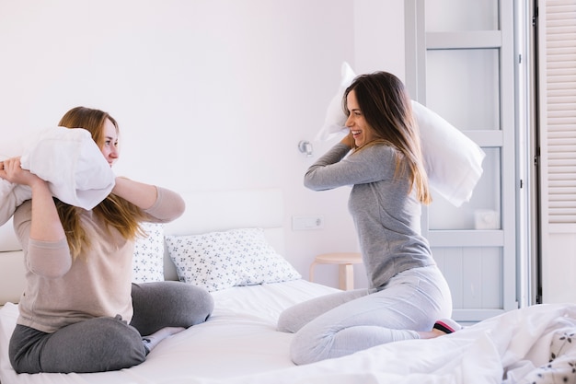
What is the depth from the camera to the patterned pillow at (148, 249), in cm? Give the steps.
Edge pixels: (148, 223), (148, 282)
Physical span parallel to the image plane ≈ 27.4 cm
Span in the image = 282 - 223 = 59 px
Focal length ≈ 590 px
Distance from the camera = focal length * physical span / span in the image = 590 * 27.4 / 59 = 274.0 cm
